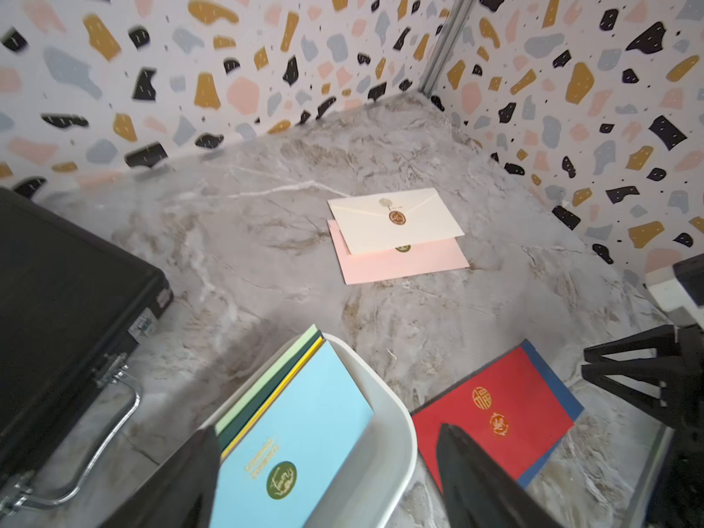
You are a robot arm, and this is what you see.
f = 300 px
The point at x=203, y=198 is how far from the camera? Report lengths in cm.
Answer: 43.2
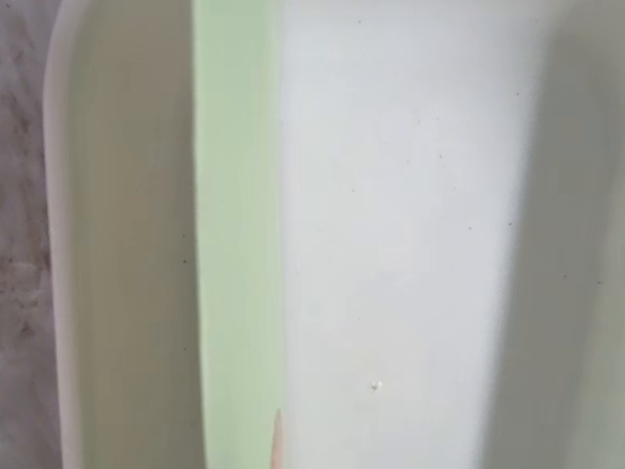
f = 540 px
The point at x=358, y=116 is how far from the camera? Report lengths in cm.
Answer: 17.1
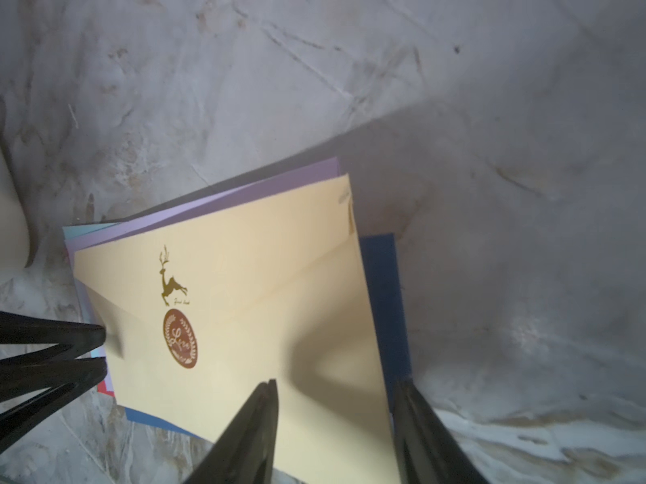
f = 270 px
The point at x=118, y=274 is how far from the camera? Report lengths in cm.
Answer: 17.5
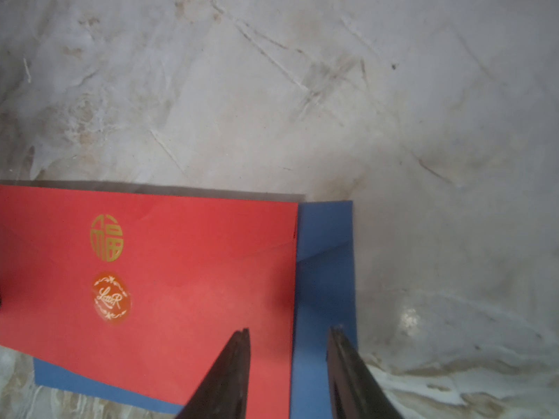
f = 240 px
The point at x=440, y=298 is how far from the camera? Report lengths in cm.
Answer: 9.9
